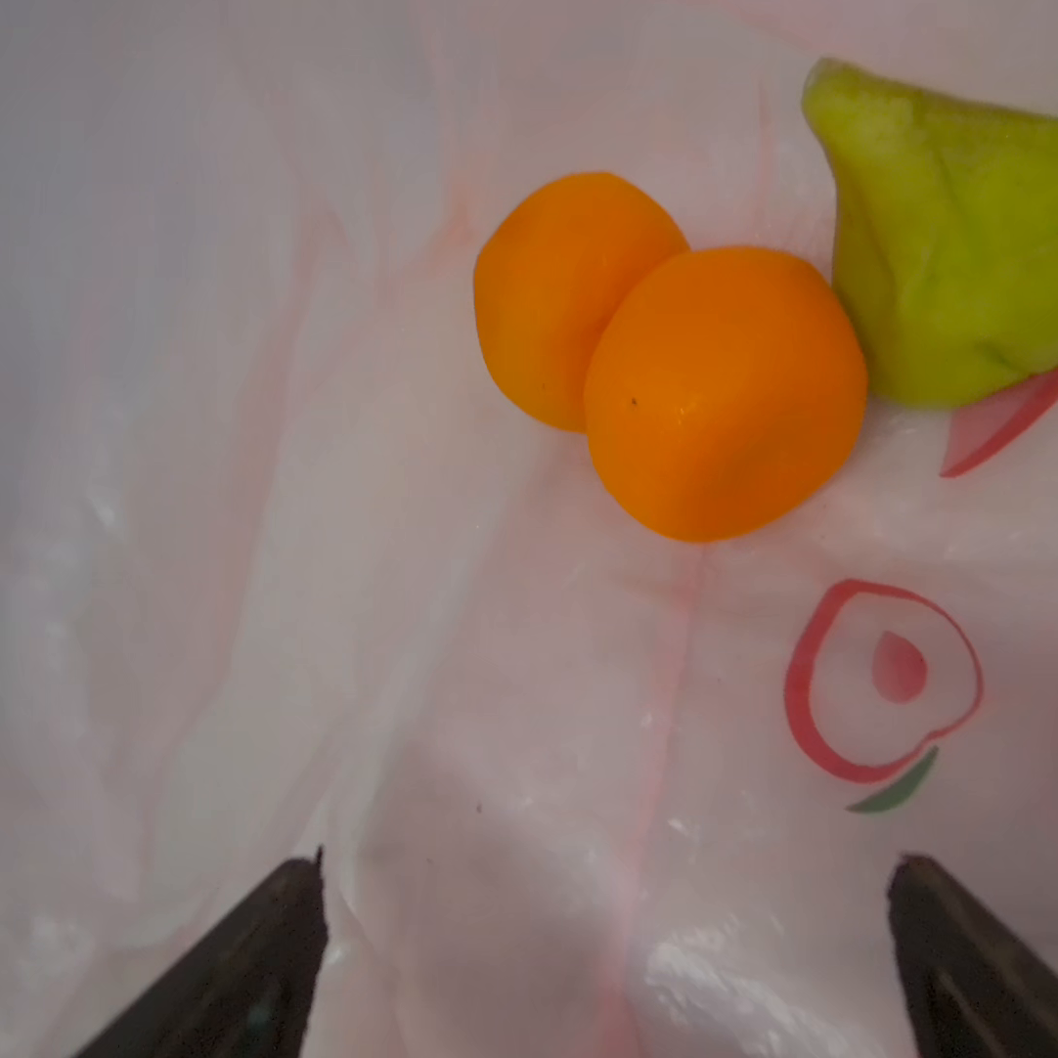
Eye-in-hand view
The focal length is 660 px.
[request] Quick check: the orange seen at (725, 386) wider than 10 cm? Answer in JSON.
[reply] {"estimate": false}
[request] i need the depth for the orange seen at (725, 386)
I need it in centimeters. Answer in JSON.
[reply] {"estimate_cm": 15.7}
